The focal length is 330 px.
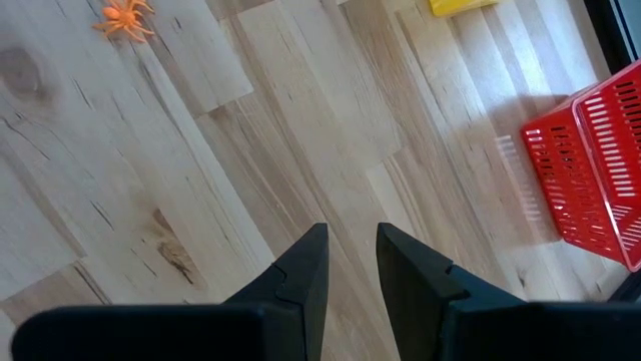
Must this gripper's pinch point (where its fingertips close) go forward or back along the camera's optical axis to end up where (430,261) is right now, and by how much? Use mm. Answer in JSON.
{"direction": "back", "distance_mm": 32}

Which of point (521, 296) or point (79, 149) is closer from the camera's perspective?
point (79, 149)

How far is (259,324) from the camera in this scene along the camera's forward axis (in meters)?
0.03

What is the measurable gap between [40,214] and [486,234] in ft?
1.04

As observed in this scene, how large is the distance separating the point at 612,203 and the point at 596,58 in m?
0.16

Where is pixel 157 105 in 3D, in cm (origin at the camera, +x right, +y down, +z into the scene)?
(-10.3, -4.5, 19.6)

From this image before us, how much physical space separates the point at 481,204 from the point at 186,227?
0.24m

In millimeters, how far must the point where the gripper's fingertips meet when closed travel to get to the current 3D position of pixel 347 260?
134

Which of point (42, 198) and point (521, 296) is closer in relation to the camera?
point (42, 198)

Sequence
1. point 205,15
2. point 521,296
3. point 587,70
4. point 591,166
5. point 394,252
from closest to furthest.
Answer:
1. point 394,252
2. point 205,15
3. point 591,166
4. point 521,296
5. point 587,70

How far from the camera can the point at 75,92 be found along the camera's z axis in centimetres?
18.2

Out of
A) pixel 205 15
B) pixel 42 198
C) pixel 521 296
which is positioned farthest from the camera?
pixel 521 296

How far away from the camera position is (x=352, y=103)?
243 mm

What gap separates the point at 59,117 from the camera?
0.18 metres

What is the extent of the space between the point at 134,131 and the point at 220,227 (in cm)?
7.6

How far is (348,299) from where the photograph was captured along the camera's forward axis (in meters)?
0.24

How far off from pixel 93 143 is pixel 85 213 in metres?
0.04

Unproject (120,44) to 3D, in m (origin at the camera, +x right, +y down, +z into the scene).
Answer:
(-0.122, -0.080, 0.190)

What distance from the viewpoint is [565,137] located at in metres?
0.26

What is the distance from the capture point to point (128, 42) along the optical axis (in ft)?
0.63

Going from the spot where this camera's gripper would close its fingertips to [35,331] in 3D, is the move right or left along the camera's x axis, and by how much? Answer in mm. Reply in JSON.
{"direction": "left", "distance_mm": 42}

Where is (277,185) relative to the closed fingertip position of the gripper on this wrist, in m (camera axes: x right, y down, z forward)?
(-0.044, -0.016, 0.112)

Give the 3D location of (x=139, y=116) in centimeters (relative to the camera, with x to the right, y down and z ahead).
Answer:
(-11.2, -3.8, 19.3)

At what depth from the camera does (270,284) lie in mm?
65

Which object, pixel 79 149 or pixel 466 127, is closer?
pixel 79 149

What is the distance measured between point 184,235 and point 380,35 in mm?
203

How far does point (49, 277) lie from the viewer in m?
0.17
